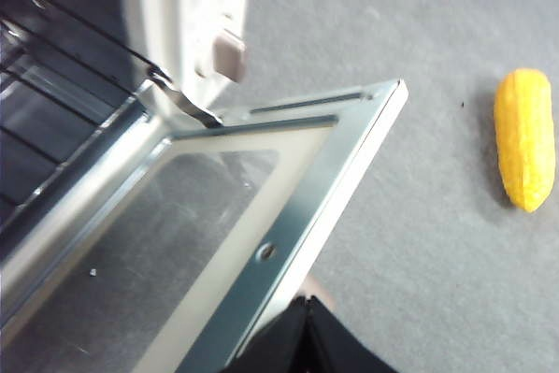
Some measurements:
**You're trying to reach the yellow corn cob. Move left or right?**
right

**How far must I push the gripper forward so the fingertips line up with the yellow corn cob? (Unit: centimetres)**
24.5 cm

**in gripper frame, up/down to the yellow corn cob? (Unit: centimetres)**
1.6 cm up

